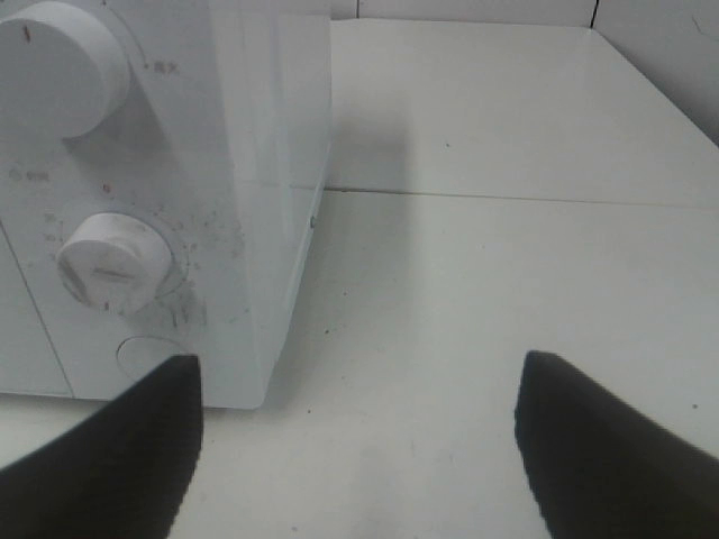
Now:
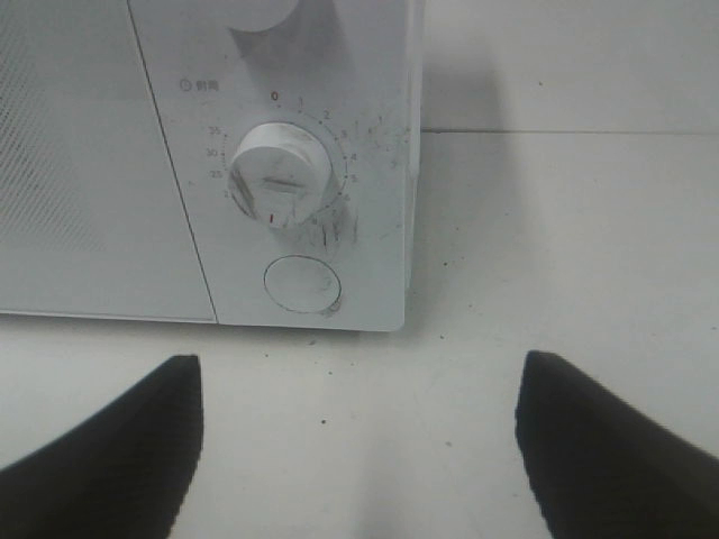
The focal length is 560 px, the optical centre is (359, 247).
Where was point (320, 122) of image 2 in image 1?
[156, 214]
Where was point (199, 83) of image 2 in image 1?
[29, 174]
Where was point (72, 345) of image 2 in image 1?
out of view
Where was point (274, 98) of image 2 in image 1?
[106, 190]
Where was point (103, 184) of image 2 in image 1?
out of view
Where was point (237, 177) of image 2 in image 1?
[67, 267]
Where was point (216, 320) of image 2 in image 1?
[72, 394]
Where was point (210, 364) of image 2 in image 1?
hidden
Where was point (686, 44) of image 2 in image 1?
[589, 108]
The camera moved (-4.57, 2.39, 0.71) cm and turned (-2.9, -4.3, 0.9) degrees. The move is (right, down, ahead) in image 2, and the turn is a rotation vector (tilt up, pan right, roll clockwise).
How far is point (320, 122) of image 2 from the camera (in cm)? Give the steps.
In image 1: (156, 214)
Lens distortion: small
With the camera's turn undone = (156, 214) rotated by (2.9, 4.3, -0.9) degrees = (201, 189)
Parallax in x = 201 - 320 = -119 px
Pixels from centre = 201 - 359 = -158 px
Depth = (focal length × move right - pixels from centre × move ahead) / parallax = (560 × (-4.57) - (-158) × 0.71) / (-119) = (-2559.2 - (-112.18)) / (-119) = -2447.02 / (-119) = 20.6 cm
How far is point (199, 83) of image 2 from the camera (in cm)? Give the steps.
In image 1: (29, 174)
Lens distortion: small
With the camera's turn undone = (29, 174) rotated by (2.9, 4.3, -0.9) degrees = (80, 153)
Parallax in x = 80 - 199 = -119 px
Pixels from centre = 80 - 359 = -279 px
Depth = (focal length × move right - pixels from centre × move ahead) / parallax = (560 × (-4.57) - (-279) × 0.71) / (-119) = (-2559.2 - (-198.09)) / (-119) = -2361.11 / (-119) = 19.8 cm
